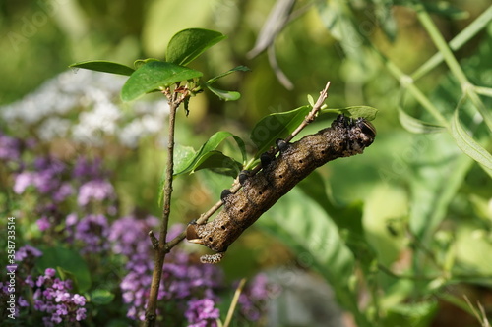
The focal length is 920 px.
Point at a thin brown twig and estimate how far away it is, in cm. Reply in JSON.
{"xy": [166, 214], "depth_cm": 31.5}
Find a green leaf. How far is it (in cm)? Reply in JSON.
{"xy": [315, 244], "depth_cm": 46.6}
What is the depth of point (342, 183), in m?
0.561
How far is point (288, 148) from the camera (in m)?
0.316
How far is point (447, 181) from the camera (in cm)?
47.8
